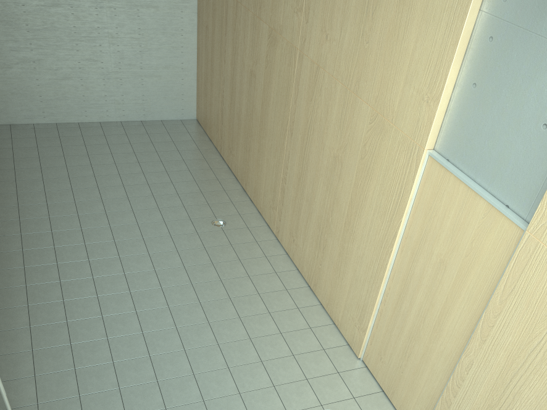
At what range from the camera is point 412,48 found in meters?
4.00

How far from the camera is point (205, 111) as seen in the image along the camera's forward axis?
901cm

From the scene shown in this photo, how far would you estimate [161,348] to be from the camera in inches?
184

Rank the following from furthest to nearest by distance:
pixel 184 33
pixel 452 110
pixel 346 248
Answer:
pixel 184 33 > pixel 346 248 > pixel 452 110

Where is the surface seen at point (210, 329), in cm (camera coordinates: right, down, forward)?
(-61, 117, 498)

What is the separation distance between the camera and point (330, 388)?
4.46 m

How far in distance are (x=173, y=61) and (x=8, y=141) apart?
2.74 meters

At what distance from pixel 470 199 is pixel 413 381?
153cm

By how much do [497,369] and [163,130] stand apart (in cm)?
697

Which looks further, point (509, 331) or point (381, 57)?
point (381, 57)

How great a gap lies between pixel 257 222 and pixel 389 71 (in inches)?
119

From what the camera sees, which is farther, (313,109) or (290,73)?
(290,73)

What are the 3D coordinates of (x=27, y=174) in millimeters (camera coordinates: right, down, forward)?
(-3212, -371, 7262)

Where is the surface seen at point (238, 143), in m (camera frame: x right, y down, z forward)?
(-0.47, -0.78, 7.62)

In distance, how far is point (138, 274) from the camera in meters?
5.64

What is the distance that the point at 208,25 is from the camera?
8378 millimetres

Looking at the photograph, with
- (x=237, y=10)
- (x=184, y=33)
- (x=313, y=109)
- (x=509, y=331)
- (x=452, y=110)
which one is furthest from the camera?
(x=184, y=33)

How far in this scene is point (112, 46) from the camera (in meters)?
8.62

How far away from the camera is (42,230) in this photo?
20.2ft

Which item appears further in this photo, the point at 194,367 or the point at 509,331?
the point at 194,367

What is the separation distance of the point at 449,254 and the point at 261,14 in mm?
3890

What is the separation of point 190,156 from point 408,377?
521cm

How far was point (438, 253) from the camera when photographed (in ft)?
12.4
